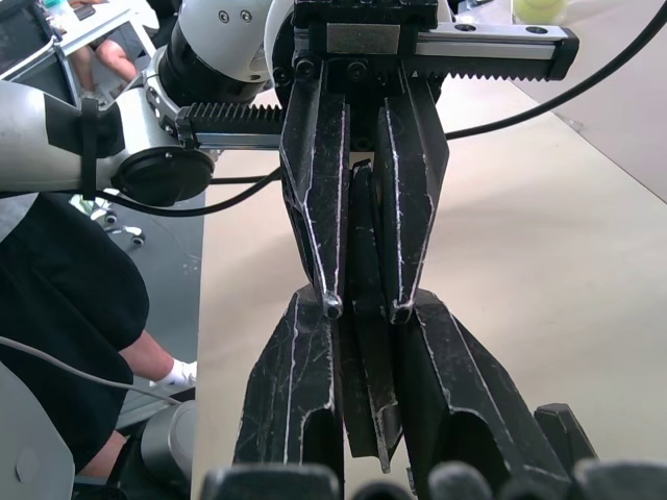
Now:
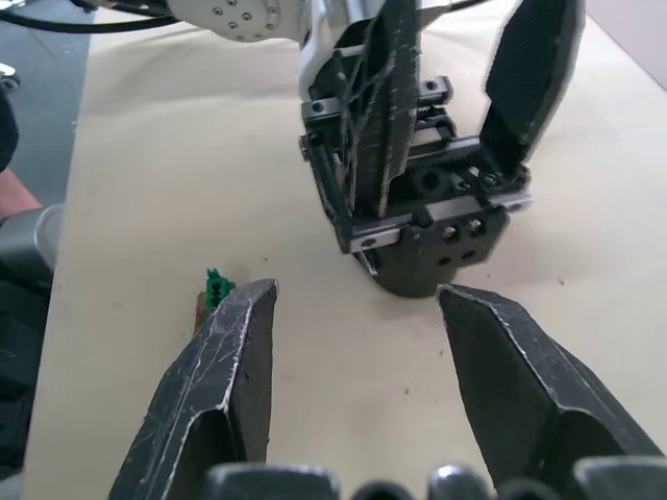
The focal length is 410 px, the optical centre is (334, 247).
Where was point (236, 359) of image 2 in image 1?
on the gripper
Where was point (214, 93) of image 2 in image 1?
hidden
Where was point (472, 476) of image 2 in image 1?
on the gripper
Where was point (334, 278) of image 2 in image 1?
out of view
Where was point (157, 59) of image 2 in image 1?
[256, 300]
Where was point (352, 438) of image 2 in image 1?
out of view
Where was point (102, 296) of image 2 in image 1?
out of view
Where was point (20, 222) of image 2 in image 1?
[156, 425]
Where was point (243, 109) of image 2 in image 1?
hidden
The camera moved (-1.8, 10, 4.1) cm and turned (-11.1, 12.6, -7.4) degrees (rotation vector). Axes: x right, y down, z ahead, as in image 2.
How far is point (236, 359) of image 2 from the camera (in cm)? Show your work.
Same point in image 1: it moves with the camera, so can't triangulate
Depth ≈ 6.5 cm
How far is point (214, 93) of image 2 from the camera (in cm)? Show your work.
Same point in image 1: hidden, so can't triangulate
Depth ≈ 27.1 cm
